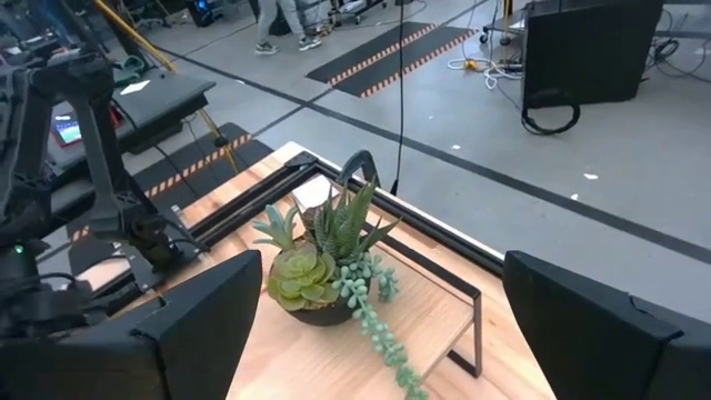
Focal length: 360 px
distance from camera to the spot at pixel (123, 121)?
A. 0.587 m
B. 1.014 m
B. 1.014 m
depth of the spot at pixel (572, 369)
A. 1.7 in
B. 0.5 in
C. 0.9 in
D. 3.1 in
D. 3.1 in
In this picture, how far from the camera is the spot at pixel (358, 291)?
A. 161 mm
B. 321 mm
B. 321 mm
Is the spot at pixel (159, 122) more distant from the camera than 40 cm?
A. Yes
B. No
A. Yes
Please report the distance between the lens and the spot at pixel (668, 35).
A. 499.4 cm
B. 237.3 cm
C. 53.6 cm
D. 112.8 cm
B. 237.3 cm
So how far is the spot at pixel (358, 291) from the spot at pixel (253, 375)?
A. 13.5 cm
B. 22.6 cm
A. 13.5 cm
